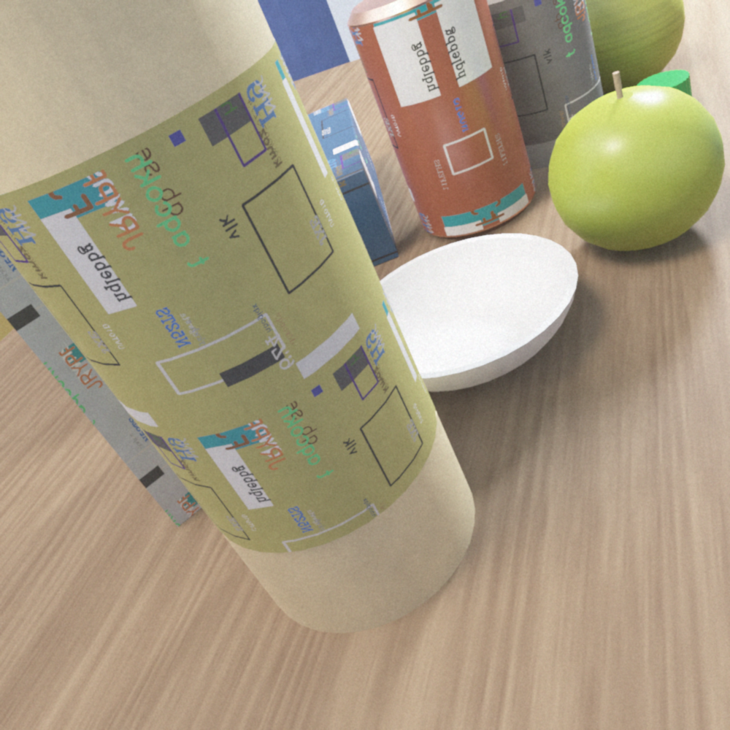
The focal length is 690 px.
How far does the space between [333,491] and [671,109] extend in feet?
0.661

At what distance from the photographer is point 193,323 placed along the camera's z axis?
142mm

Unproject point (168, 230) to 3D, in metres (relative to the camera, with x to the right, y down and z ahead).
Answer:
(-0.038, -0.026, 0.132)

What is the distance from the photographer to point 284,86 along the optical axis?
0.476 feet

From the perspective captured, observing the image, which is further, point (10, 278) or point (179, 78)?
point (10, 278)

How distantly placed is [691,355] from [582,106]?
20.1cm

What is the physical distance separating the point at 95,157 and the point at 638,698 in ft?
0.544

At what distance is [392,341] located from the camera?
0.179m

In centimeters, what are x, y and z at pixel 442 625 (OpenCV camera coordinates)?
(2.2, 7.4, 19.6)

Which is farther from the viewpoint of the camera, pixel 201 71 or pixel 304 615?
pixel 304 615

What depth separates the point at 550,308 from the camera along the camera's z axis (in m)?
0.278

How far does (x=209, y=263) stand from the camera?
0.137 metres

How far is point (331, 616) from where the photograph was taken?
0.663 feet

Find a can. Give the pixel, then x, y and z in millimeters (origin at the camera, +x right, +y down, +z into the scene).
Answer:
(446, 111), at (39, -121, 328)

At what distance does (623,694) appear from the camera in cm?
16.4

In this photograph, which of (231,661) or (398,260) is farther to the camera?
(398,260)

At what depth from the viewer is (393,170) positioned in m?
0.497

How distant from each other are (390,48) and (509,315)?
0.136 m
